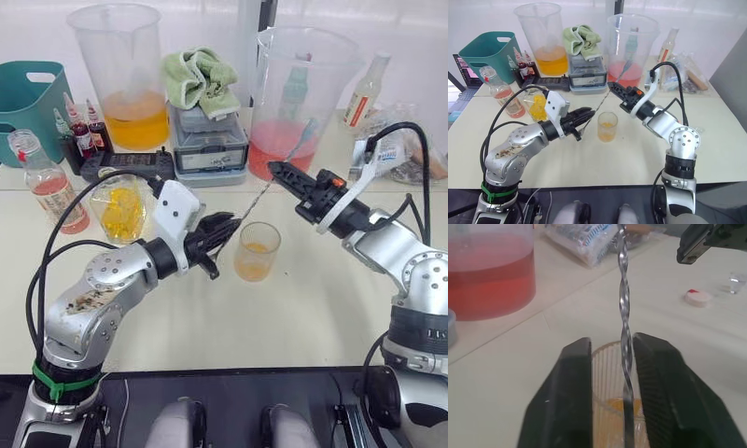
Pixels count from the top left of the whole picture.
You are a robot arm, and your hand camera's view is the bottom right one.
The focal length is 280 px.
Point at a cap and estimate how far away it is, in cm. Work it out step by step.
Location: (697, 297)
Opposite edges: (684, 293), (708, 302)
Apparent size = sqrt((708 - 684)^2 + (302 - 293)^2) = 26 px
Actual size: about 3.7 cm
Depth = focal length * actual size / apparent size = 280 * 3.7 / 26 = 39.8 cm
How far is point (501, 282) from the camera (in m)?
0.36
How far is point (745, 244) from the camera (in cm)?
14.5
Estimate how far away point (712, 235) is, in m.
0.14
